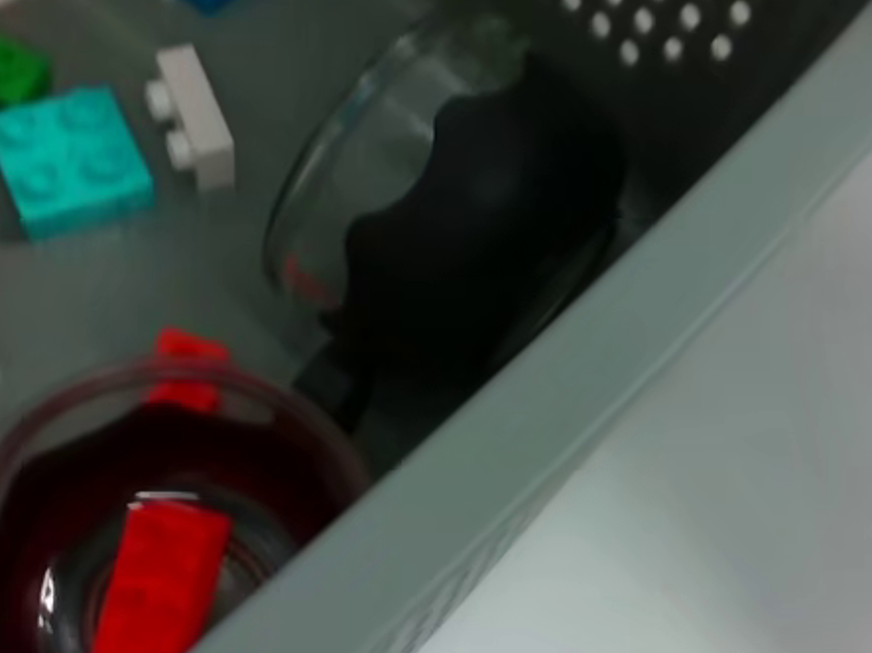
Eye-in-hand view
The camera's distance to the teal block at (67,154) comes out to 282 mm.
The true width of the teal block at (67,154) is 30 mm.
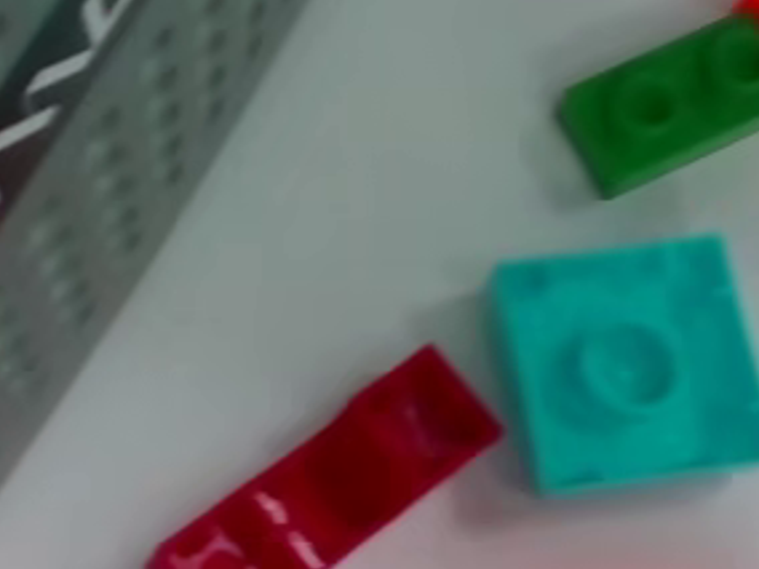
The camera's distance to the teal block at (624,345) comes out to 219 mm.
